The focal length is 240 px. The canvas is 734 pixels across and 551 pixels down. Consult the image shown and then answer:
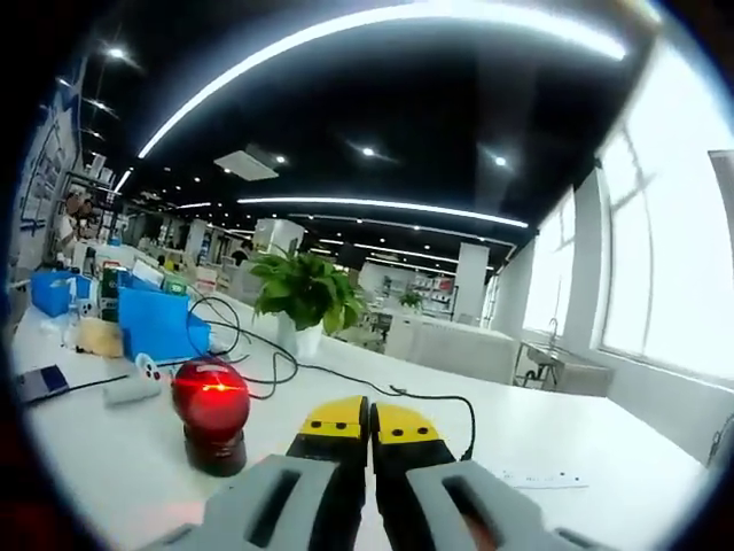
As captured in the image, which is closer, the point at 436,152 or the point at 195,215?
the point at 436,152

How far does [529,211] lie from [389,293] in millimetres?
3043

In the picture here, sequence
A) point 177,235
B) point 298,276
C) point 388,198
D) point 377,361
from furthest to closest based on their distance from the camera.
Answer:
point 177,235
point 388,198
point 377,361
point 298,276

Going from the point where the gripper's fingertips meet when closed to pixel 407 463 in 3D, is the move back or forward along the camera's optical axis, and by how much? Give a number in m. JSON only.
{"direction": "back", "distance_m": 0.070}

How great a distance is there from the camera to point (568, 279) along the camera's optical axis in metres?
2.199

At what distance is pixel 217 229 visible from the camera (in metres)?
4.920

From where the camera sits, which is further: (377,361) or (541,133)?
(541,133)

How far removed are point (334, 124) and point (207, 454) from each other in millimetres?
3089

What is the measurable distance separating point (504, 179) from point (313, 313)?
3131mm

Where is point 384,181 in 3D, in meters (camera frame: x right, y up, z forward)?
(0.078, 1.583, 3.581)

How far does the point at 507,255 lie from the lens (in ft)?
16.616

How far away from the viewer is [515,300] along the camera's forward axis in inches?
171.36

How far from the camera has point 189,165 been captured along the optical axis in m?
3.497

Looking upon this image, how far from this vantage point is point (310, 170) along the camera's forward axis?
357.2 cm

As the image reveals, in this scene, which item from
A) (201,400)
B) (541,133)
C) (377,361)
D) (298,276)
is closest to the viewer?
(201,400)

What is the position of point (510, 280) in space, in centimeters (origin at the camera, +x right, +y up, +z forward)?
(293.4, 5.2, 488.8)

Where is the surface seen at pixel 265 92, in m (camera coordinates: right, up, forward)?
(-1.275, 2.125, 1.852)

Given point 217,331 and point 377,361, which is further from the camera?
point 377,361

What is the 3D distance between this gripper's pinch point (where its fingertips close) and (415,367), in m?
0.750

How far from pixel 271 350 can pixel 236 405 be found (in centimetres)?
50.2

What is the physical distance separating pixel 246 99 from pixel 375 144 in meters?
1.774

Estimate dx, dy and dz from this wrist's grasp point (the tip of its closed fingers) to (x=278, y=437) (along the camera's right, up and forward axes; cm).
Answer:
(-16.4, -17.7, 15.9)

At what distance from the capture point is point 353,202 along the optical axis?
4.187 meters

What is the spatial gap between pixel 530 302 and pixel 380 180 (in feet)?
10.405

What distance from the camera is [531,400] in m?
0.607

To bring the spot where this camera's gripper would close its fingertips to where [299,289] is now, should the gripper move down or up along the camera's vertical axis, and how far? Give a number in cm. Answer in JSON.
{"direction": "up", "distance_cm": 3.7}

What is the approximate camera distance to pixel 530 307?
3436 mm
